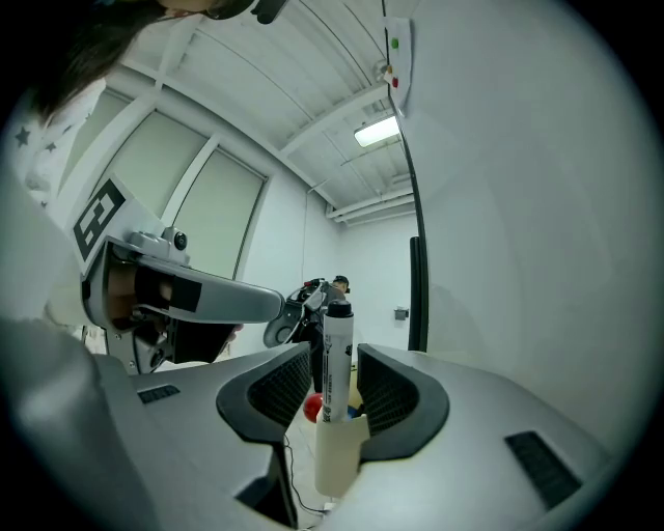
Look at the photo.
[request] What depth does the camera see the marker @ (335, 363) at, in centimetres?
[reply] I'd say 9.1 cm.
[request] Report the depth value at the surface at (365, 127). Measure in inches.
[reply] Depth: 45.4 in.
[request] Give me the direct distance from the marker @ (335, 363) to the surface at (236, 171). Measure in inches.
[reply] Looks like 87.9 in.
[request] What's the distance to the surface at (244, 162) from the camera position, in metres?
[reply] Somewhere near 1.619 m.
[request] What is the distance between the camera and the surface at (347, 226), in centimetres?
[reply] Roughly 290.6 cm from the viewpoint.
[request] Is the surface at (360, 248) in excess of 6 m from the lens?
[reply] No
